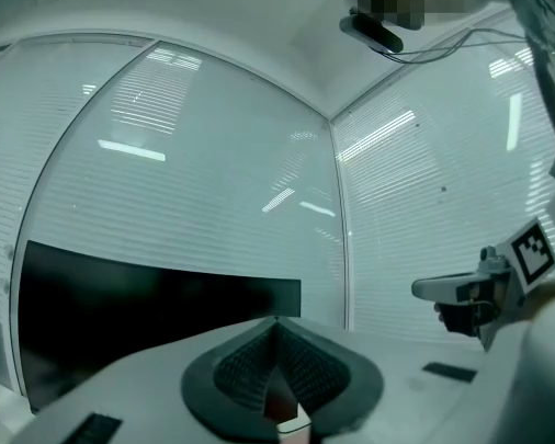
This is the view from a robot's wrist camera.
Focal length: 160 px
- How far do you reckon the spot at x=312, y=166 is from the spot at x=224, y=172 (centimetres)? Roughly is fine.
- The real-world distance between the spot at x=312, y=166 and the spot at x=224, y=172 is approximately 46 centimetres.
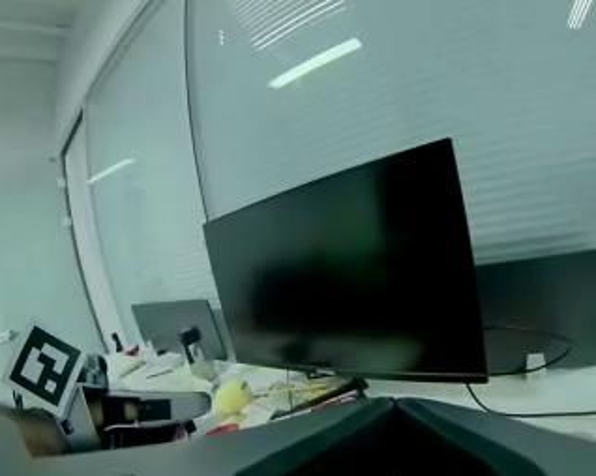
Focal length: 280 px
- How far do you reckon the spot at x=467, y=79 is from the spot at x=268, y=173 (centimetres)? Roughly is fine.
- The real-world distance between the spot at x=467, y=79 and the spot at x=268, y=173 is approximately 54 centimetres.
